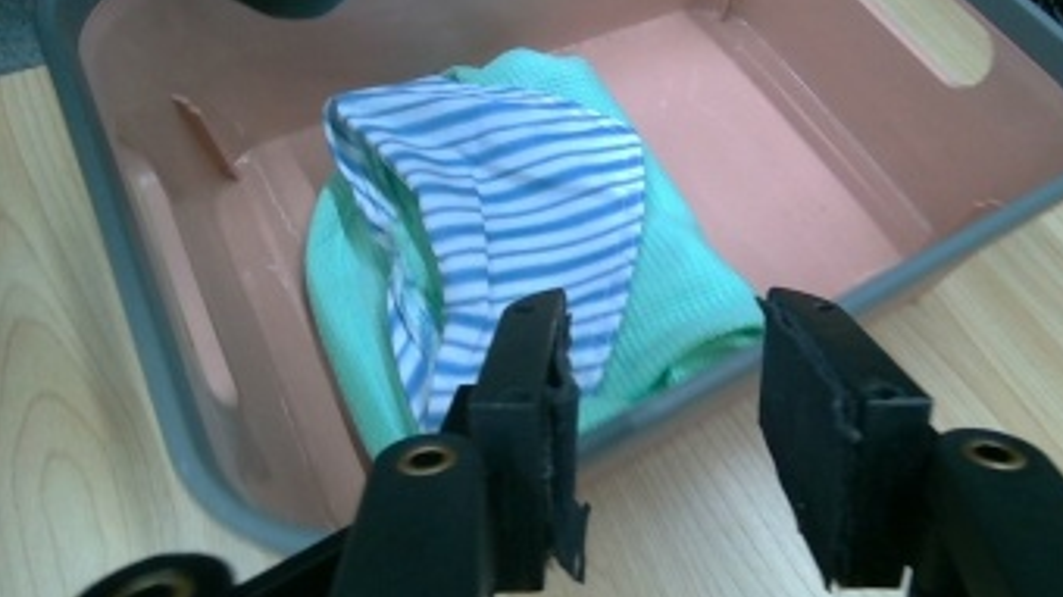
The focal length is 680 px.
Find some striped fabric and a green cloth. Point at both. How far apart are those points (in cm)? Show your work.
Striped fabric: at (492, 173), depth ≈ 23.9 cm
Green cloth: at (689, 323), depth ≈ 21.7 cm
Offset in the image plane ≈ 8.4 cm
Depth offset = 23.9 - 21.7 = 2.2 cm
Total distance = √(offset in the image plane² + depth offset²) = √(8.4² + 2.2²) = 8.7 cm
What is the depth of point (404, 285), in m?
0.217
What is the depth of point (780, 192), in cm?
28.2
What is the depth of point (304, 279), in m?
0.240
